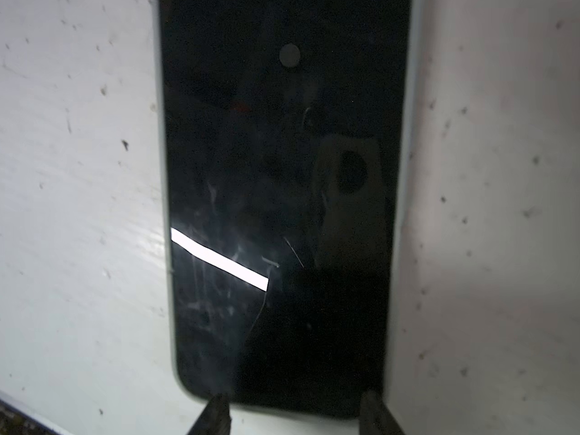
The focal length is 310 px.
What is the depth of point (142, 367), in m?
0.120
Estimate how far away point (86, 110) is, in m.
0.107
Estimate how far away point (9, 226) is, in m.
0.120
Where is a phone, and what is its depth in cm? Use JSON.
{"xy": [285, 42], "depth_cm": 8.5}
